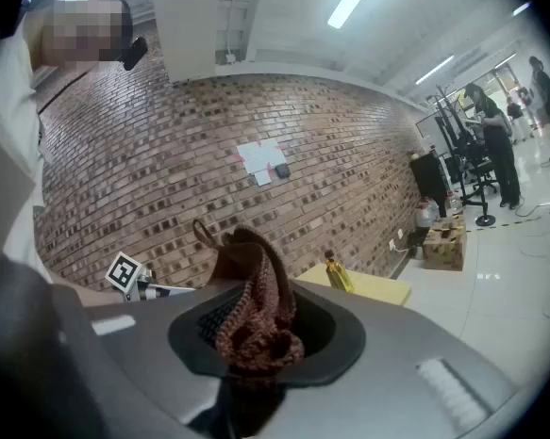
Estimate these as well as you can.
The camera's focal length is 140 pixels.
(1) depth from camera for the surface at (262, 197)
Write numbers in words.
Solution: eight hundred eighty-one millimetres
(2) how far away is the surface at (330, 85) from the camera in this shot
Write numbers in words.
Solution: one thousand two hundred sixty-eight millimetres
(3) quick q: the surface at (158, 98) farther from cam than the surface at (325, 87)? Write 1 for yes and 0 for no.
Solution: 0
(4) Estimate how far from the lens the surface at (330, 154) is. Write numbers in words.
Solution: one thousand ninety-five millimetres
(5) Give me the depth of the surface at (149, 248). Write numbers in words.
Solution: six hundred fifty-two millimetres
